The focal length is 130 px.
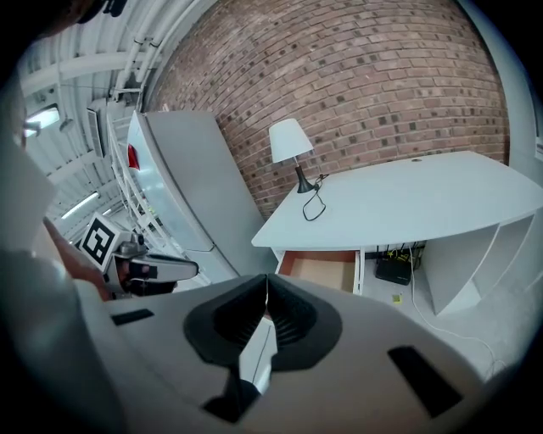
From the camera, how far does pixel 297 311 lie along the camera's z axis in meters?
0.062

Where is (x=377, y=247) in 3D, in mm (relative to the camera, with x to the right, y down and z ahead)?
(751, 233, 714)

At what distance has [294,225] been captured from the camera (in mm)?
432

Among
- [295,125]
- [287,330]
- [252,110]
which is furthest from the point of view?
[252,110]

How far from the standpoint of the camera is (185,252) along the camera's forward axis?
904 mm

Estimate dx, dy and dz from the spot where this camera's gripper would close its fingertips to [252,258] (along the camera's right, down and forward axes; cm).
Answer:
(-11.9, 29.3, 83.1)

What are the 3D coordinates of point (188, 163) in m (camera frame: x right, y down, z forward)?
(-0.445, -0.279, 0.619)

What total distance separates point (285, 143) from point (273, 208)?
628 mm

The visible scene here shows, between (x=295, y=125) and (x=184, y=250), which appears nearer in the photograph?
(x=295, y=125)

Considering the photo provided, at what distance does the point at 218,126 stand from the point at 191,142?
15.46 inches

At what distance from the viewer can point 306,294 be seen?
0.212 ft

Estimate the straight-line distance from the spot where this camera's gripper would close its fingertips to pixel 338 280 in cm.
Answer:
45.8

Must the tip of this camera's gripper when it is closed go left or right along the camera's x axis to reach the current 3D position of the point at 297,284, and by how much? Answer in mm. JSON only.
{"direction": "right", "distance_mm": 26}

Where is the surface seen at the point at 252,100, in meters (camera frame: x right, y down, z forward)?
(-0.110, -0.754, 0.689)

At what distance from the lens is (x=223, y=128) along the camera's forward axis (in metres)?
0.886

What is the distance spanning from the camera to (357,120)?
0.525m

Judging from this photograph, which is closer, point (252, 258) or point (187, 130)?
point (187, 130)

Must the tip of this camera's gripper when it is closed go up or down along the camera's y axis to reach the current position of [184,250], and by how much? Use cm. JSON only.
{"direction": "down", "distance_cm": 24.1}

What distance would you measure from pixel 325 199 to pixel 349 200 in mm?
103

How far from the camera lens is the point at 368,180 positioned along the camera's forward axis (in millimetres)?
477

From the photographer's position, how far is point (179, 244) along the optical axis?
34.10 inches

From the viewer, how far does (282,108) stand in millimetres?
658

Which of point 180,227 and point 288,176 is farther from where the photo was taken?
point 288,176

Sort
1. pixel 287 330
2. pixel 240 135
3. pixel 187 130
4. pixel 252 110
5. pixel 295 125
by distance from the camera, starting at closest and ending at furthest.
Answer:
pixel 287 330 → pixel 295 125 → pixel 187 130 → pixel 252 110 → pixel 240 135

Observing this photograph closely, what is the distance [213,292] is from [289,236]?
339mm

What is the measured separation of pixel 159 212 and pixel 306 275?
0.966m

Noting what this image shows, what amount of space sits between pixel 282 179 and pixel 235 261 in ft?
2.175
